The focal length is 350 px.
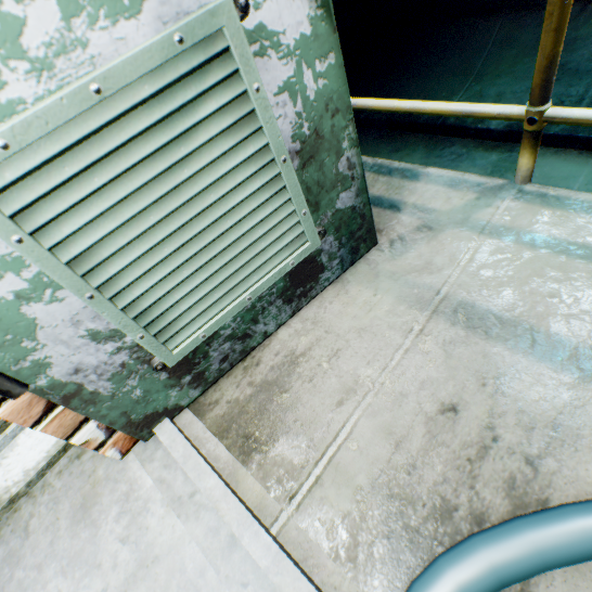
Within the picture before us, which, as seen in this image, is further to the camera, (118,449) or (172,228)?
(118,449)

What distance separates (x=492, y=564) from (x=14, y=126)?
1.13 m

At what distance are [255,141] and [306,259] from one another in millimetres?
426

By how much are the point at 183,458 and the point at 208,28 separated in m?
1.06

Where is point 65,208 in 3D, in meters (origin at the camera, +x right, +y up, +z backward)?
(-0.43, 0.16, -0.66)

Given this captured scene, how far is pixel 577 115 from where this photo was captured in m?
1.04

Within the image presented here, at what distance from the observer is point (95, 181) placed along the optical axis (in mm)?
672

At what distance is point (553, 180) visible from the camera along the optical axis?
2546mm

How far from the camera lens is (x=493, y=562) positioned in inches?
25.5

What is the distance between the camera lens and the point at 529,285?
1049mm

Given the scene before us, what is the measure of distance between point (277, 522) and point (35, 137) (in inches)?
38.2

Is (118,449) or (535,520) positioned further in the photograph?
(118,449)

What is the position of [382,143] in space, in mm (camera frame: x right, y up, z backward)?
(883, 1553, -3545)

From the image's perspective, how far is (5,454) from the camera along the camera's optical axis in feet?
3.72

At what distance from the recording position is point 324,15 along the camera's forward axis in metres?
0.79

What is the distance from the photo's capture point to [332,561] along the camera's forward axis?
796mm

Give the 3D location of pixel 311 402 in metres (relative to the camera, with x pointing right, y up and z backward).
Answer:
(0.05, -0.32, -1.05)

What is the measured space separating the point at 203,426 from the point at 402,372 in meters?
0.65

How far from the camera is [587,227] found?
1108 millimetres

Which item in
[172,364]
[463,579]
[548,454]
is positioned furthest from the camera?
[172,364]

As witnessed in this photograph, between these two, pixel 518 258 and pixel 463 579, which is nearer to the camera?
pixel 463 579

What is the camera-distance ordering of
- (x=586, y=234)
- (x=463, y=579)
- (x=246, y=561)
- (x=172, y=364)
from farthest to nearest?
(x=586, y=234)
(x=172, y=364)
(x=246, y=561)
(x=463, y=579)
